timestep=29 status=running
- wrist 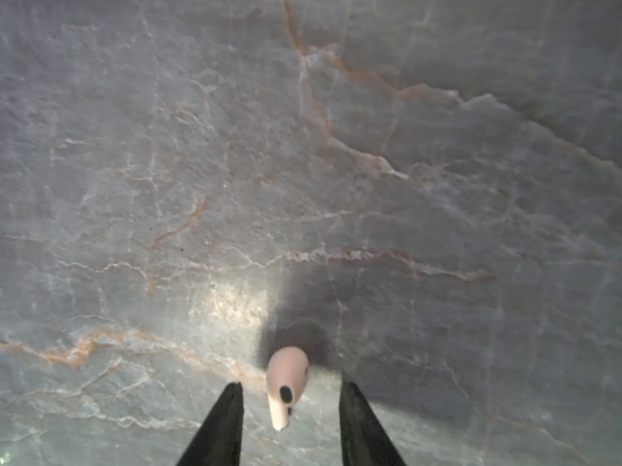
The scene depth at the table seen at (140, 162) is 0.095m.
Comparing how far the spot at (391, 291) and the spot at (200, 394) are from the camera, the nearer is the spot at (391, 291).
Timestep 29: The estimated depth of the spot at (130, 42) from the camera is 0.087m.
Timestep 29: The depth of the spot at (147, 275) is 0.104m.
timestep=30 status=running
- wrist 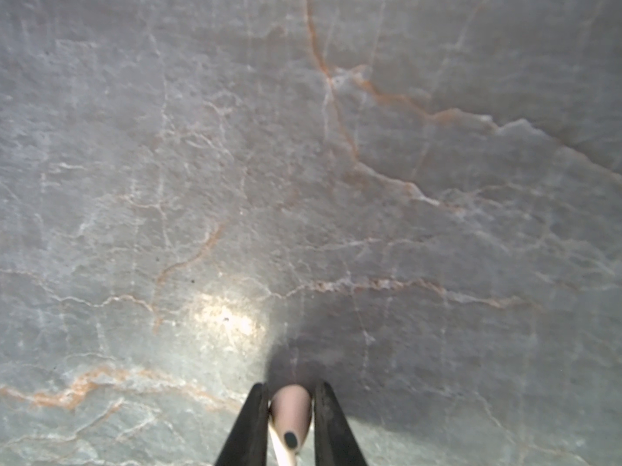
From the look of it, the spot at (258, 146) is 0.082m from the camera.
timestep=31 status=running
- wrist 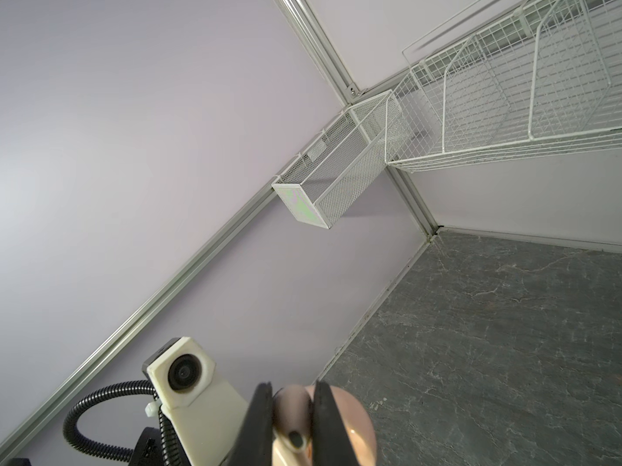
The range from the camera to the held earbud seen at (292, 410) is 0.088m.
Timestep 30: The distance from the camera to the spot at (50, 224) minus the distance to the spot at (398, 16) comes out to 0.021m.
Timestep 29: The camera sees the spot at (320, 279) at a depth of 0.094m.
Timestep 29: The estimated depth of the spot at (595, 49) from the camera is 0.071m.
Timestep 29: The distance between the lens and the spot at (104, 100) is 0.093m.
